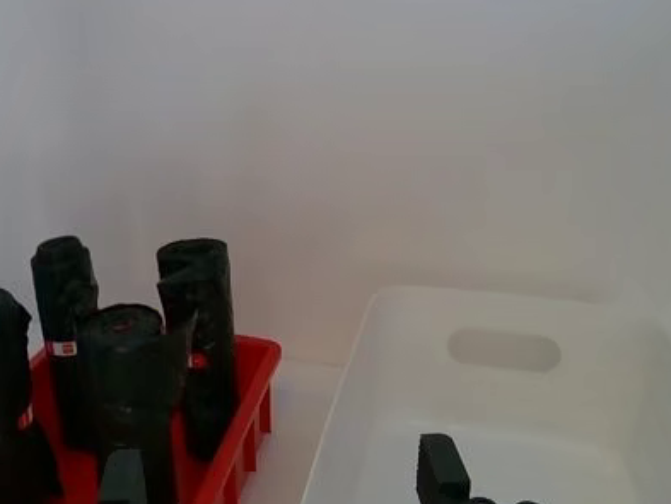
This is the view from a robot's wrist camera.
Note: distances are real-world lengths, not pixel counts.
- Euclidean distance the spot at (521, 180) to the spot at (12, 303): 372 mm
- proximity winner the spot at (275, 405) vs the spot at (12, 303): the spot at (12, 303)
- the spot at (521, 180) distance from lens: 528 mm
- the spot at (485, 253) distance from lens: 556 mm
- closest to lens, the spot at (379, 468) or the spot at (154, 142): the spot at (379, 468)
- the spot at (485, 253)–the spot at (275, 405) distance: 211 mm
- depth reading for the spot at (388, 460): 486 mm
